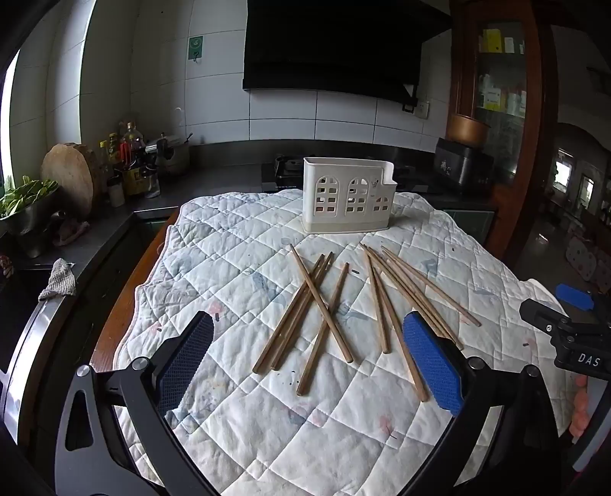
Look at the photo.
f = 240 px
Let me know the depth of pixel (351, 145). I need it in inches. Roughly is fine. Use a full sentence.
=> The range from the camera to pixel (351, 145) is 45 inches.
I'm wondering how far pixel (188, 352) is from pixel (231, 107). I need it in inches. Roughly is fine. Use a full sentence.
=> The actual distance between pixel (231, 107) and pixel (188, 352) is close to 46 inches.
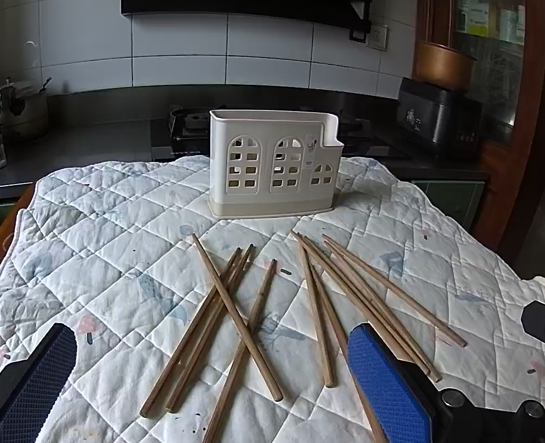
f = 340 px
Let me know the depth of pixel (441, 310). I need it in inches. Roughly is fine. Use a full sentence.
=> The range from the camera to pixel (441, 310) is 14 inches.
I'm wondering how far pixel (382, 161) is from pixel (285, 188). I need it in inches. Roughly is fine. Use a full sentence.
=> The actual distance between pixel (285, 188) and pixel (382, 161) is close to 21 inches.
